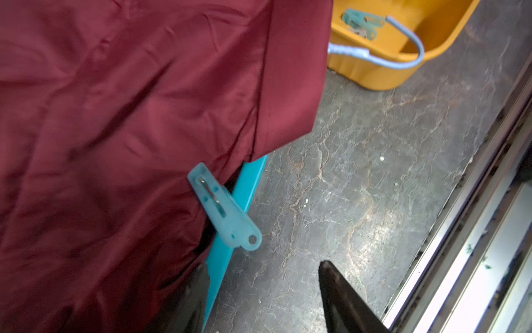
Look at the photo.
Do I correct left or right to get aligned with the teal clothespin at (359, 20)? Answer in a sentence.
Answer: In the photo, the teal clothespin at (359, 20) is found to the right of the gripper.
How far forward is the teal clothespin at (359, 20), measured from the fingertips along where the gripper points? Answer in a sentence.
Answer: The remaining forward travel before the fingers are even with the teal clothespin at (359, 20) is 0.257 metres.
For the teal clothespin at (359, 20), give the up-or-down offset from the gripper's boresight in the wrist image. Answer in a sentence.
Answer: In the end effector frame, the vertical misalignment between the approach axis and the teal clothespin at (359, 20) is 0.140 metres up.
